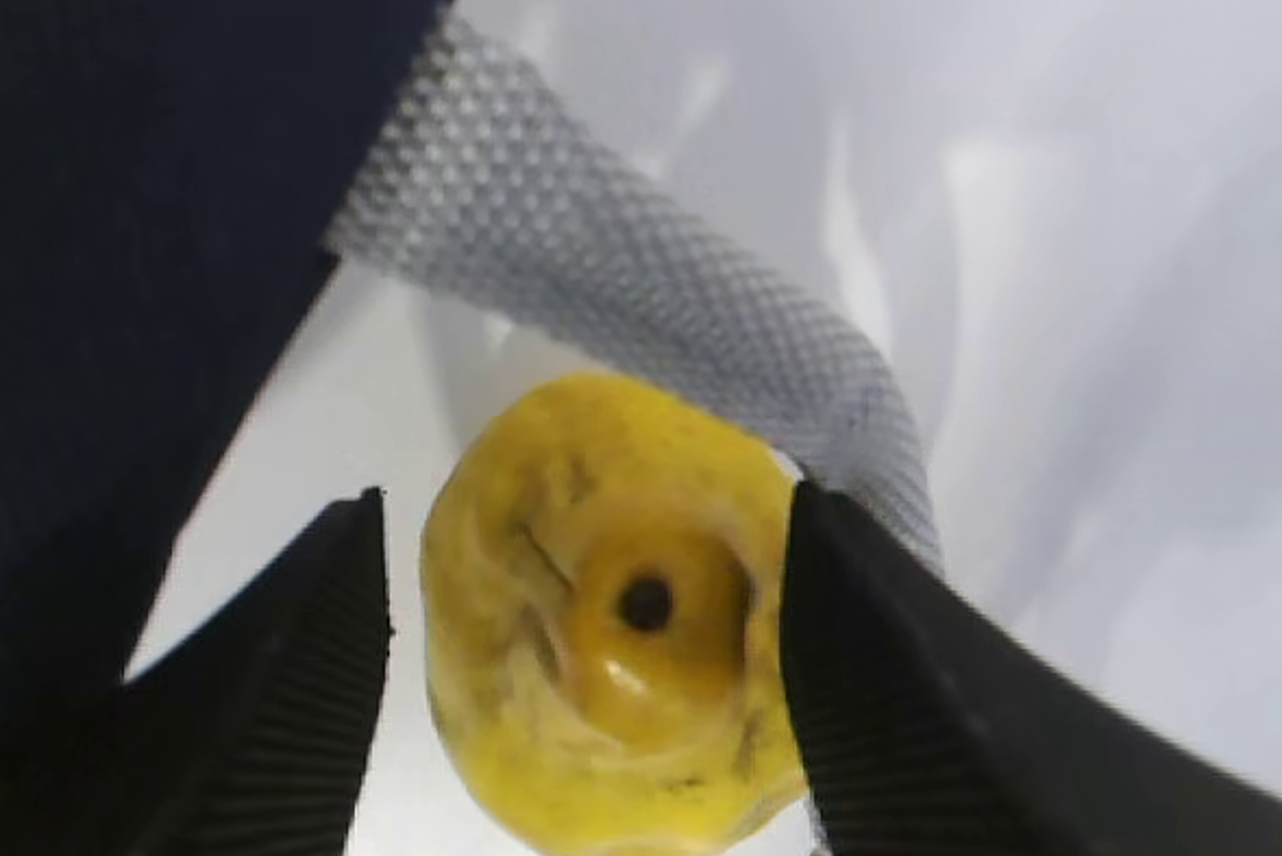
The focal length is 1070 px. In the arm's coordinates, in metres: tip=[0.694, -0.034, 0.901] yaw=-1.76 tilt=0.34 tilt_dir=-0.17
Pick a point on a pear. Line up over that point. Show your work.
Pear: pixel (612, 650)
Going straight down, the gripper lands at: (580, 560)
Offset right in the picture ≈ 0.004 m
Offset up in the picture ≈ -0.009 m
Picture right, in the arm's axes = (cos(yaw), sin(yaw)) = (cos(-1.76), sin(-1.76)) = (-0.188, -0.982)
Picture up, in the arm's axes = (-sin(yaw), cos(yaw)) = (0.982, -0.188)
Move = offset right × picture right + offset up × picture up = 0.004 × (-0.188, -0.982) + (-0.009) × (0.982, -0.188) = (-0.010, -0.002) m
Goal = tip + move = (0.694, -0.034) + (-0.010, -0.002) = (0.684, -0.036) m
Distance to move = √((-0.010)² + (-0.002)²) = 0.010 m
Already lined up (within 0.02 m)? 0.010 < 0.02, so yes
